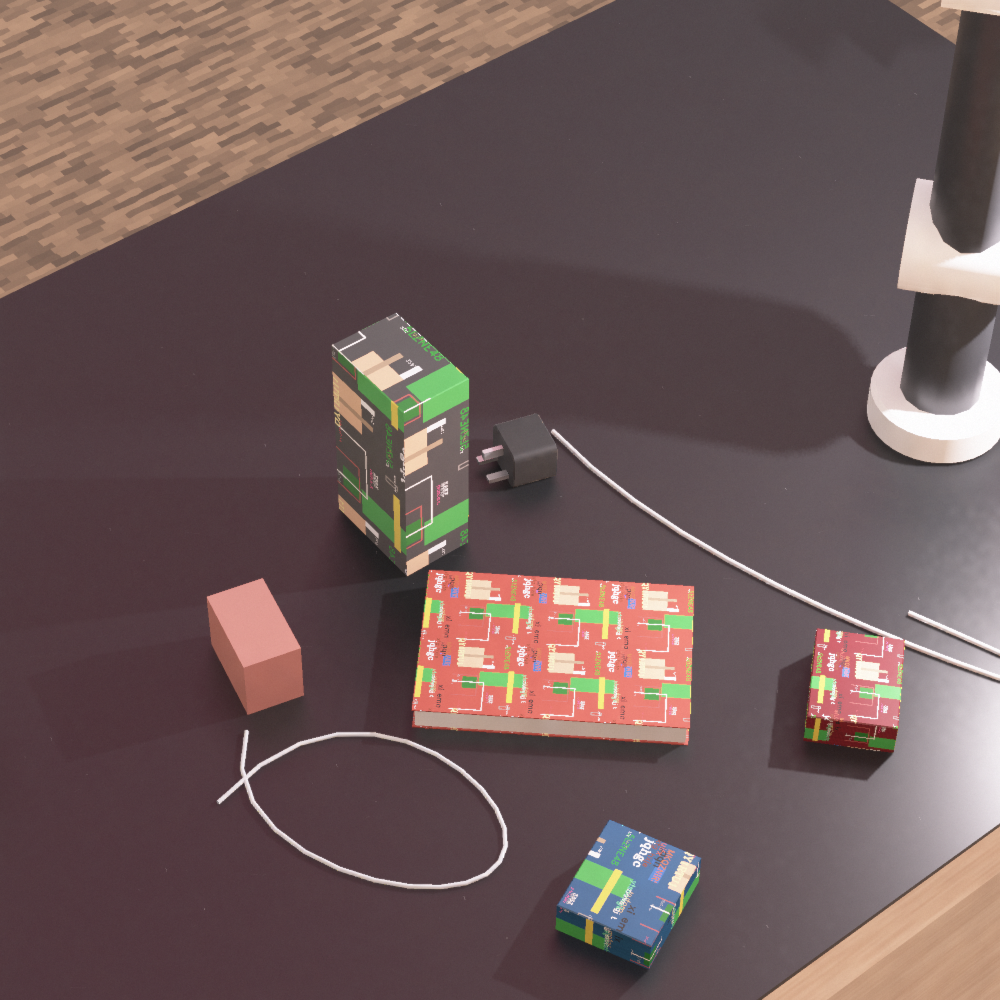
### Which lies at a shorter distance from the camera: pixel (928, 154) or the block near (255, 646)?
The block near (255, 646)

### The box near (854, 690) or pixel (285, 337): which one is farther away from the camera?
Pixel (285, 337)

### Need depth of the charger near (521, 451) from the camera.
2.11 m

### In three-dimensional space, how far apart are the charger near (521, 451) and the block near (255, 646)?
0.30 m

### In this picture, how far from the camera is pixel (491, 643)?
1.99 m

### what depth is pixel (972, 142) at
1.91 m

